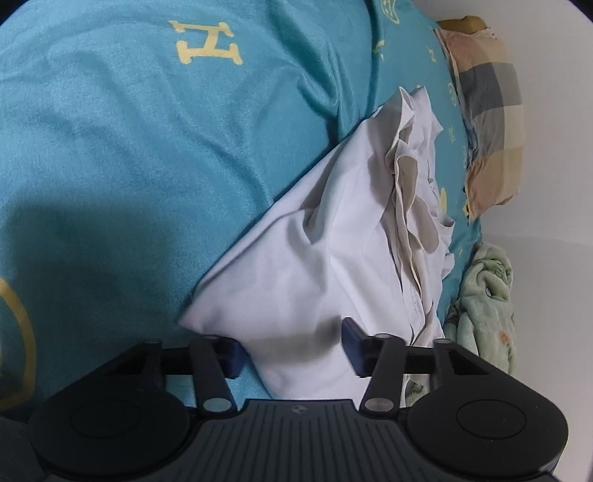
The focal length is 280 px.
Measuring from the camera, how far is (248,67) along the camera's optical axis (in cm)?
14.5

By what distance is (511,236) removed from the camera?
3.822 ft

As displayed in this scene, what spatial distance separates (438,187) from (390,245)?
33.6 centimetres

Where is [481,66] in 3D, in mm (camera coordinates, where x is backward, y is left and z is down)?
(-582, -584, -622)

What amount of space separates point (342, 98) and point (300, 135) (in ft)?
0.180

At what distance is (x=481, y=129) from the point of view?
71.7cm

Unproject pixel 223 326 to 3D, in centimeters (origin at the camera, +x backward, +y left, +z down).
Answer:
(-13.0, 3.8, 3.4)

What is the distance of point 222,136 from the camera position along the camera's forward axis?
0.136 metres

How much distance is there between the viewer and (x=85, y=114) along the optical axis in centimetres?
8.4

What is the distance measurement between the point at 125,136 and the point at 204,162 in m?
0.045

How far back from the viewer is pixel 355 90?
23.2cm

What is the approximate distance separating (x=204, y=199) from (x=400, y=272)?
6.73 inches

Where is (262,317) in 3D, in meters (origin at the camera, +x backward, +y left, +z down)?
(-0.138, 0.019, 0.030)

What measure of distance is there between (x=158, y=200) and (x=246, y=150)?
57 millimetres

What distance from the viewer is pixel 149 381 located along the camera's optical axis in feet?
0.208

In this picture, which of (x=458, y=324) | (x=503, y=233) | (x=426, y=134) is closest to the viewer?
(x=426, y=134)

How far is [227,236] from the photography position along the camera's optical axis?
0.145 m

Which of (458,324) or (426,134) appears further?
(458,324)

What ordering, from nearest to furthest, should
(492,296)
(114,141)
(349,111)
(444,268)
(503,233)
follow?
(114,141)
(349,111)
(444,268)
(492,296)
(503,233)

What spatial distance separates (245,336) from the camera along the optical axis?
5.26 inches

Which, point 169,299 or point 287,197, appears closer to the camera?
point 169,299

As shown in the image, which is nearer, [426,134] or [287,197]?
[287,197]

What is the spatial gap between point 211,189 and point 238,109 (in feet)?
0.172
